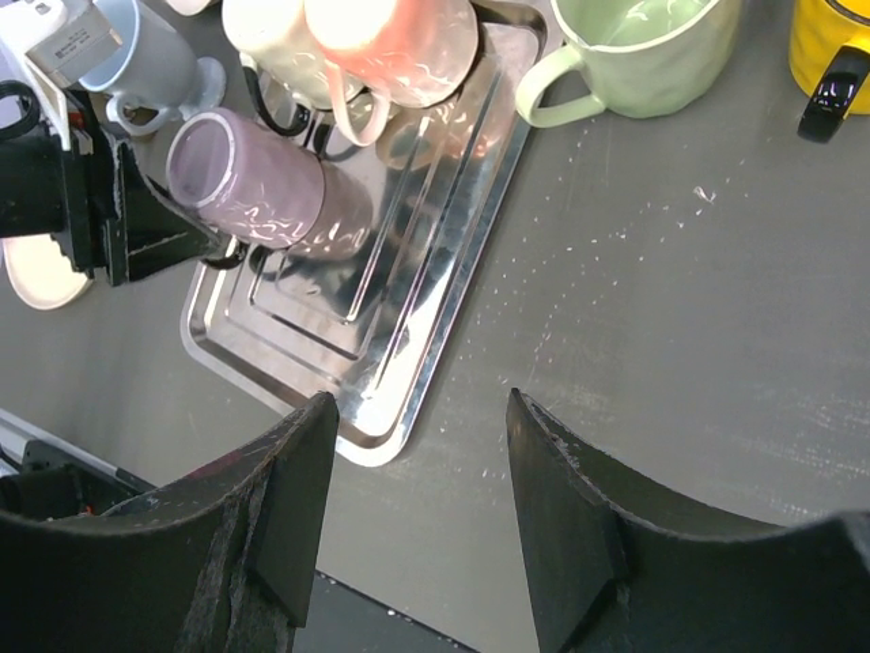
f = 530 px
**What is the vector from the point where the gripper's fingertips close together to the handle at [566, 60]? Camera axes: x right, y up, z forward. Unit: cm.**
(7.1, 15.9, 12.2)

